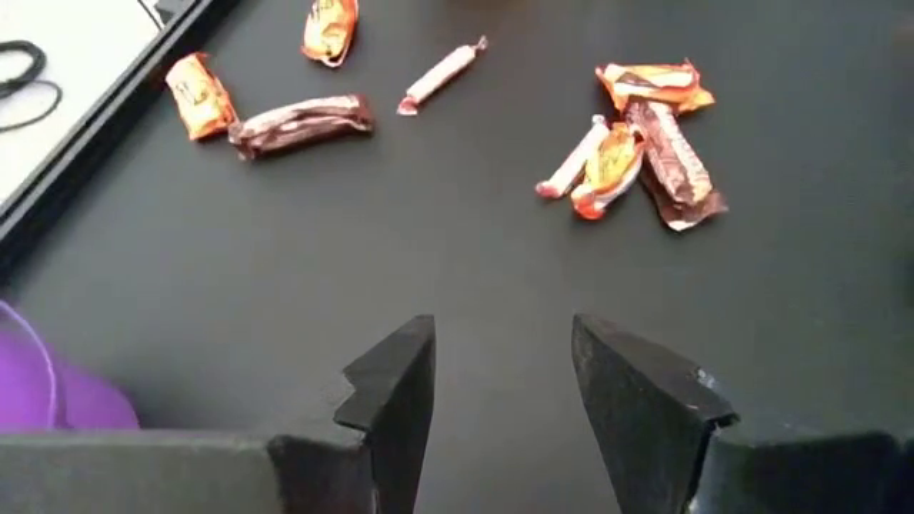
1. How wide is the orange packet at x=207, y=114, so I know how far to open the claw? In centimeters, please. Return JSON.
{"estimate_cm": 3.5}
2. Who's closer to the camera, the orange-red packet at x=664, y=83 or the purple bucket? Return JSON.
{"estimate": "purple bucket"}
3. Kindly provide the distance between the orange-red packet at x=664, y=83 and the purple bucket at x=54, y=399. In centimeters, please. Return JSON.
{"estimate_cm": 37.8}
